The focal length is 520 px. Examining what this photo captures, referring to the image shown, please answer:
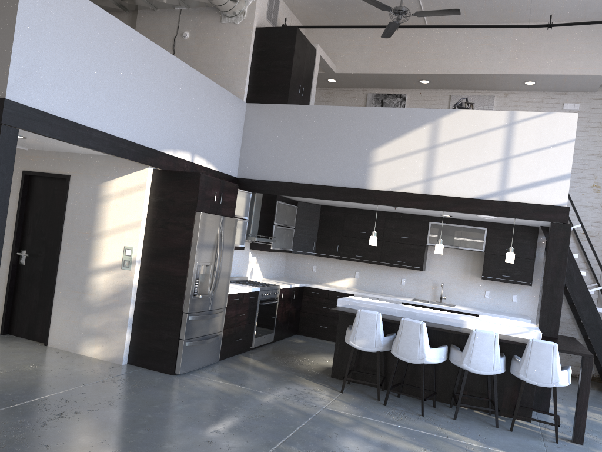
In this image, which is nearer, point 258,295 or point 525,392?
point 525,392

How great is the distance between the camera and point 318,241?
922 cm

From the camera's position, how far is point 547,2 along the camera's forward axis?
24.4ft

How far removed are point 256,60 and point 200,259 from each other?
349cm

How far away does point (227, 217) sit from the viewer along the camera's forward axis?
6.09 metres

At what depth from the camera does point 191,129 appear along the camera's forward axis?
639 cm

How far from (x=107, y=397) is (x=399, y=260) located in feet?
17.6

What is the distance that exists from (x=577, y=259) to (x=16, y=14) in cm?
825

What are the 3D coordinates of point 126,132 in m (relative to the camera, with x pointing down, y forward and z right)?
(-1.03, 5.32, -1.79)

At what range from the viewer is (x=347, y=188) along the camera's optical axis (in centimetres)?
698

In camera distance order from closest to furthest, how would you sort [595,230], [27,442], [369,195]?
1. [27,442]
2. [369,195]
3. [595,230]

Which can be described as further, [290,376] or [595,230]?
[595,230]

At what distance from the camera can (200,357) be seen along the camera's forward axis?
19.3 feet

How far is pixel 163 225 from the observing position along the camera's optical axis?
5722 mm

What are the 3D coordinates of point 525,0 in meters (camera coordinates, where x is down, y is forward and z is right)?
(-3.34, 7.47, 3.22)

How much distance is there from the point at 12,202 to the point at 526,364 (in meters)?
6.14

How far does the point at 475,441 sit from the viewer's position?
4749mm

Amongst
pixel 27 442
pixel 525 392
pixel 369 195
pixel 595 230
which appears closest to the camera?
pixel 27 442

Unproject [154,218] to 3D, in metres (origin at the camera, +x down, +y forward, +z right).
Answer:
(-0.18, 5.77, -1.62)

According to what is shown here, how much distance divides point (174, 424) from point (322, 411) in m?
1.49

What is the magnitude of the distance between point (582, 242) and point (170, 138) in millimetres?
6625

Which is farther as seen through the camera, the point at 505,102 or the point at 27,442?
the point at 505,102

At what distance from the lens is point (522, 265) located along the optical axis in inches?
316
